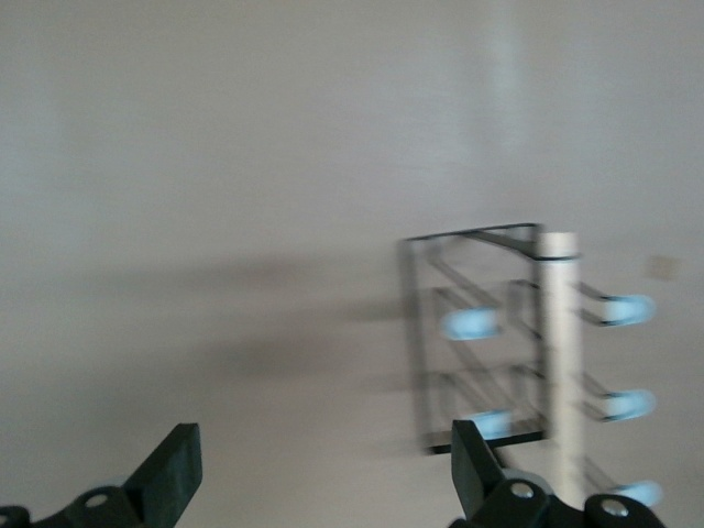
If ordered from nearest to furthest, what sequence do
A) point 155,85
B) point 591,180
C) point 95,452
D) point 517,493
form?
point 517,493, point 155,85, point 591,180, point 95,452

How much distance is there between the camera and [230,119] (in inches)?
15.42

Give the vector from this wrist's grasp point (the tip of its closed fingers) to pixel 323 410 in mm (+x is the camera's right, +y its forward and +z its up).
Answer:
(-22, 278, -85)

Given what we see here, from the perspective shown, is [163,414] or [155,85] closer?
[155,85]

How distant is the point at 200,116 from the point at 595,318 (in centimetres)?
43.7

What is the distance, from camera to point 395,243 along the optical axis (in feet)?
1.365

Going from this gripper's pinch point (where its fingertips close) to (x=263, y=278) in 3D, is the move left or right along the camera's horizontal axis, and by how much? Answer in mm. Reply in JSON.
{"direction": "left", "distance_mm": 80}

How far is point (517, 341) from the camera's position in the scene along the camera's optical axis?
1.434 feet

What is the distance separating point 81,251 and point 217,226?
5.25 inches

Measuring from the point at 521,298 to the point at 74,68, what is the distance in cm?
47.3

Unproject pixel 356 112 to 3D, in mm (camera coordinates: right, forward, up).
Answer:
(1, 394, 145)

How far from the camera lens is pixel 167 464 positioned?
124 mm

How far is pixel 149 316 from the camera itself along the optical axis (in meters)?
0.420

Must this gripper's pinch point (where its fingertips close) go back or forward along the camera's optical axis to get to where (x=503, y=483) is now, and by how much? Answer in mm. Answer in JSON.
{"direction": "back", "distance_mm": 55}

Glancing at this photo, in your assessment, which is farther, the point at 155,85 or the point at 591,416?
the point at 591,416

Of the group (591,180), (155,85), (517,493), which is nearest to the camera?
(517,493)

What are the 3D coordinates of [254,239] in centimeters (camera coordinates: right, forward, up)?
(-9.7, 41.1, 2.8)

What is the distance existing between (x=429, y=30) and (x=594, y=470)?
486 mm

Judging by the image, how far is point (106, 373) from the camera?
0.428 m

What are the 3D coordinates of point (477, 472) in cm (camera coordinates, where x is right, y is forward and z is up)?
(3.3, 11.5, -5.5)

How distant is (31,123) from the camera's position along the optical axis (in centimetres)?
38.6

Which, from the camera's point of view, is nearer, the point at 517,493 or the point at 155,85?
the point at 517,493

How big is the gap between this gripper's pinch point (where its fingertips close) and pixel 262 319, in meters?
0.273

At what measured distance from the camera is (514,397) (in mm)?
447

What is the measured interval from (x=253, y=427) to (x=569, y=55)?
47.7cm

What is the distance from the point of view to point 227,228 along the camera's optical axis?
1.339 feet
